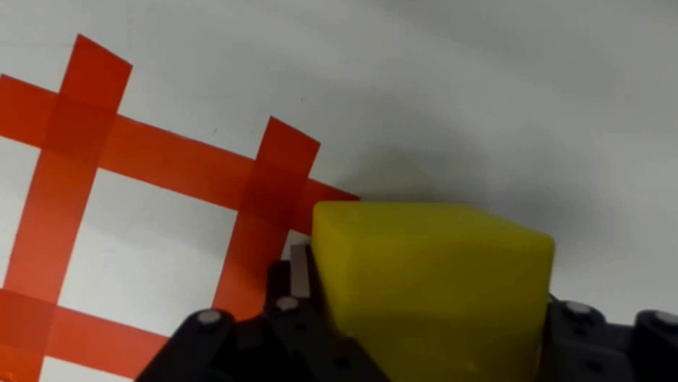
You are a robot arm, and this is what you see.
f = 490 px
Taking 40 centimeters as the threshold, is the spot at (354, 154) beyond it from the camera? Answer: no
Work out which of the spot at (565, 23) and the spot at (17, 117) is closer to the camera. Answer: the spot at (17, 117)
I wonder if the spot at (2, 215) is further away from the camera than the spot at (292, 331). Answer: yes
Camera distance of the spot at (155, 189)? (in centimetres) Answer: 15.6 centimeters
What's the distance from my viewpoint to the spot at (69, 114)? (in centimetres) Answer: 15.0 centimeters
